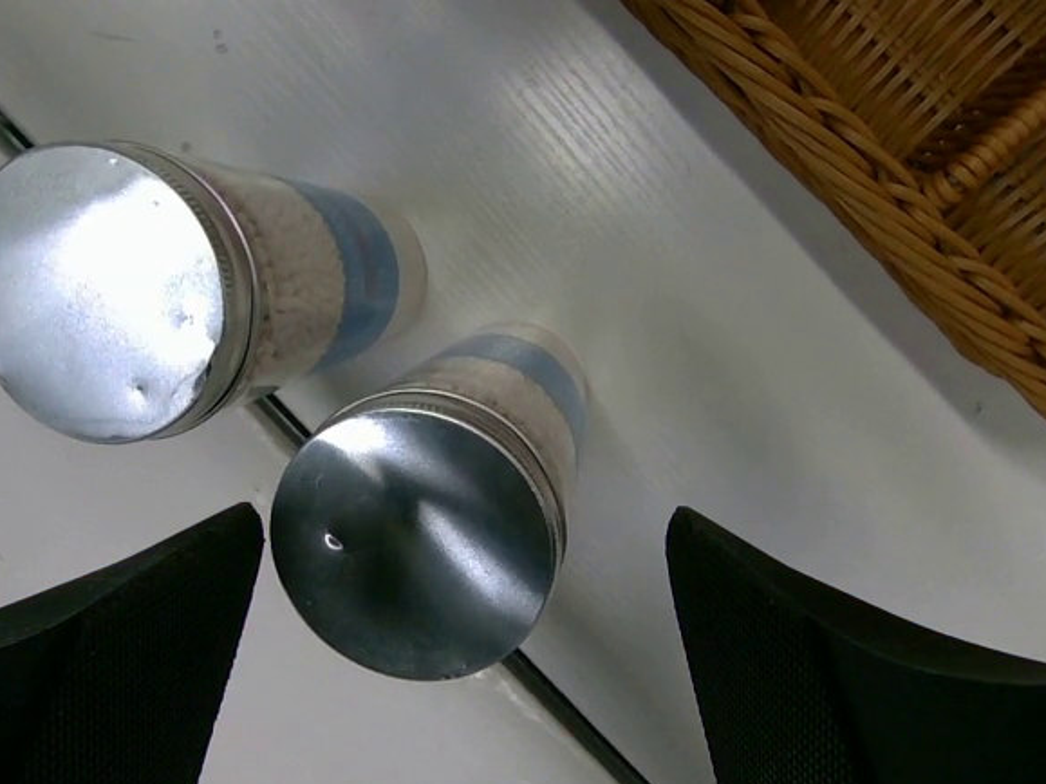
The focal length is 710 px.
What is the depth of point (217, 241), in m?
0.131
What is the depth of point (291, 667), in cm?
31.9
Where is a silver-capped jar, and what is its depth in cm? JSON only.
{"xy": [150, 289], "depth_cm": 13.1}
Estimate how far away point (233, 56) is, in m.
0.263
